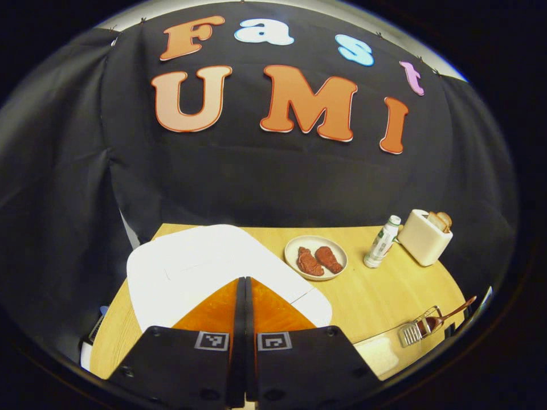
> Range to the wooden table at pixel x=380, y=296? Tell me briefly.
36.9 centimetres or so.
> Where along the depth axis is the spot at pixel x=277, y=120, counting from the camera? Tell me briefly.
Somewhere near 58.3 centimetres.
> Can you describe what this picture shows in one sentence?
A gripper with orange fingers reaches toward a wooden table holding a plate of brown food, a bottle, a toaster and a spatula, with colourful letters on a black curtain behind.
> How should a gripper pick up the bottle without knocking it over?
Grip gently around its middle.
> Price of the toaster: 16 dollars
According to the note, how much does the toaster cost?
16 dollars
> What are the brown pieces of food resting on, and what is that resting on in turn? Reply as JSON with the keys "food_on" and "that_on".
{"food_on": "plate", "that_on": "table"}
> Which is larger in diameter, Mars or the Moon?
Mars is larger in diameter than the Moon.
> How far is the spot at pixel x=311, y=210 from where the picture was taken? Tell me briefly.
Close to 76.2 centimetres.
